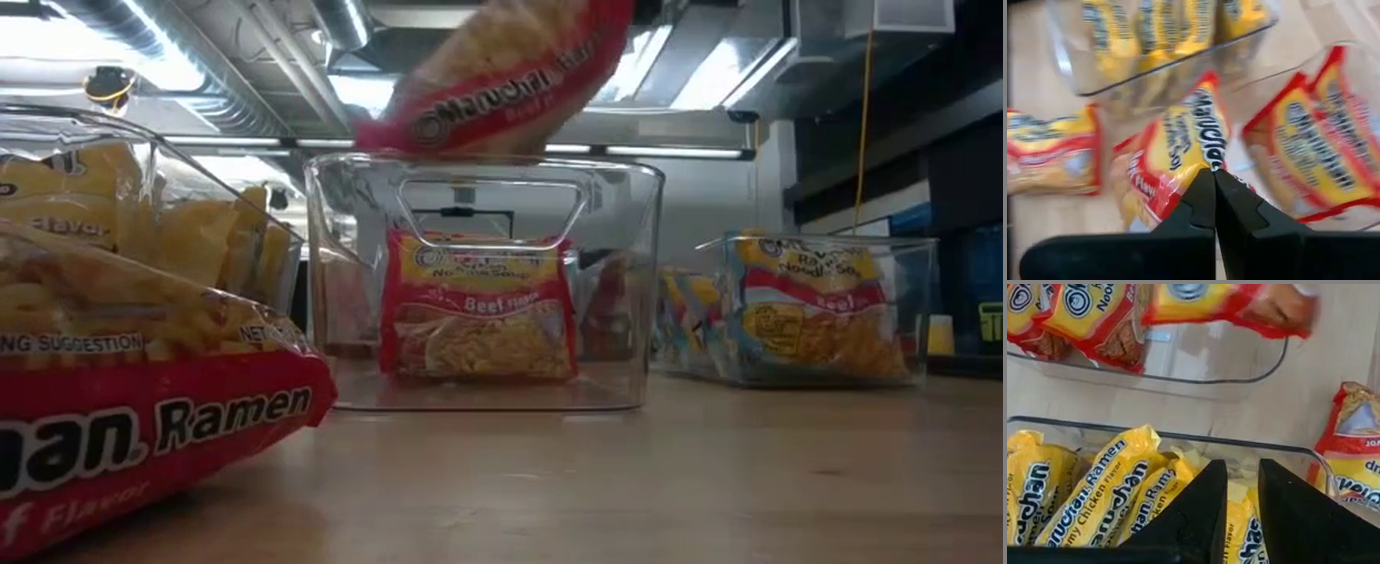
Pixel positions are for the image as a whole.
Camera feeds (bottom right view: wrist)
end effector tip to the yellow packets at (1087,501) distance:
15.2cm
